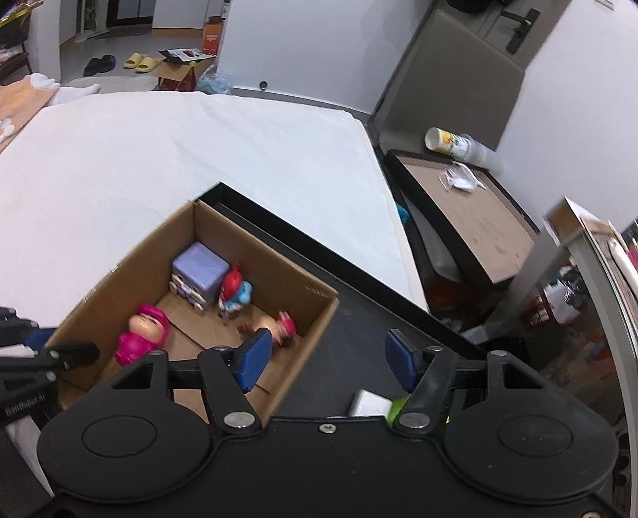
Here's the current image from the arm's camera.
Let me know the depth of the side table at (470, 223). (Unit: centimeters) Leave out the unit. 60.5
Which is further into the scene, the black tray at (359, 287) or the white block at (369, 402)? black tray
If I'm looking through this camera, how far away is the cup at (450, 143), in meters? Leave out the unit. 0.699
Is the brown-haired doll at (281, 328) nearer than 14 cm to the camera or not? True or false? False
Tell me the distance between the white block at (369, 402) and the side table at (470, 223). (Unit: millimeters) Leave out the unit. 489
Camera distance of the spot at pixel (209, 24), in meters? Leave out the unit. 1.428
